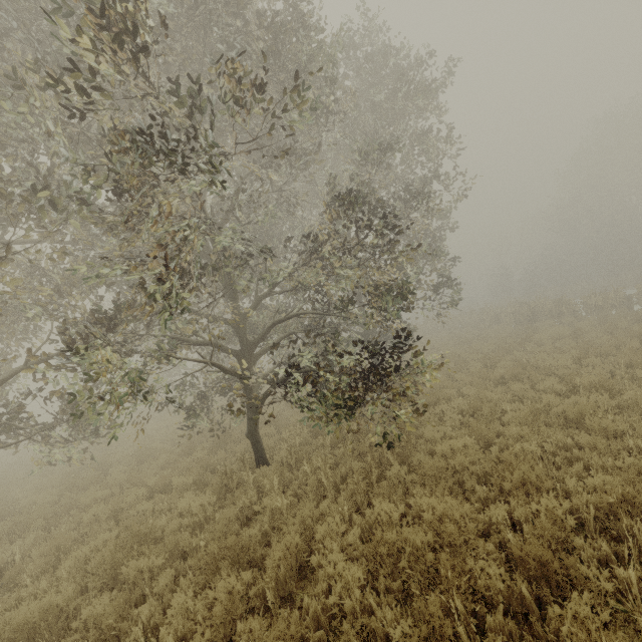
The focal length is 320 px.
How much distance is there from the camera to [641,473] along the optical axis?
15.5 feet

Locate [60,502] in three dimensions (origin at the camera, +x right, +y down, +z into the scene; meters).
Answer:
(-7.58, 5.27, 9.34)

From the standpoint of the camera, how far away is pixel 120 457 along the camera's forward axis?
12.5 m

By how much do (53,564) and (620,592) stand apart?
9240 millimetres

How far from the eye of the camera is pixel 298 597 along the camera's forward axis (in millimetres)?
4441

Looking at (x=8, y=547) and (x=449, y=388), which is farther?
(x=449, y=388)

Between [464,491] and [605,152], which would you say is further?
[605,152]

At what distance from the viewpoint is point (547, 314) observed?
21000 mm

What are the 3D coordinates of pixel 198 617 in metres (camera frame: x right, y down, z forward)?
(-1.63, 3.92, 4.25)

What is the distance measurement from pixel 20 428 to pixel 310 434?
7.51 m

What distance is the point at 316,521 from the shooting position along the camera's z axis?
19.3 ft

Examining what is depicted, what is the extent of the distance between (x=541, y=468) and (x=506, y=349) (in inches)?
434

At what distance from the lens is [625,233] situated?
3203 centimetres

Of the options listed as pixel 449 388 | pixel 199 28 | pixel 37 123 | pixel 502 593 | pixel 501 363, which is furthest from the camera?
pixel 501 363

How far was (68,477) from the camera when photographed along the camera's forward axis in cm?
1123

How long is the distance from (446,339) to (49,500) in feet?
75.2

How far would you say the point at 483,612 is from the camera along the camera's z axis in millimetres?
3396

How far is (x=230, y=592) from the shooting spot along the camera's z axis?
468cm

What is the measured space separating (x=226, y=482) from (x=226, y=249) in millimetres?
5374

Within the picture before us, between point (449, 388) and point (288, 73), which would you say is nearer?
point (288, 73)

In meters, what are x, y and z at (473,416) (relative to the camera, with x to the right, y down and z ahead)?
(4.24, 2.66, 8.90)

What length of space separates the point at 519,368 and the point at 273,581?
10072mm

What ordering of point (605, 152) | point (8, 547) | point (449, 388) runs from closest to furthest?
point (8, 547) < point (449, 388) < point (605, 152)
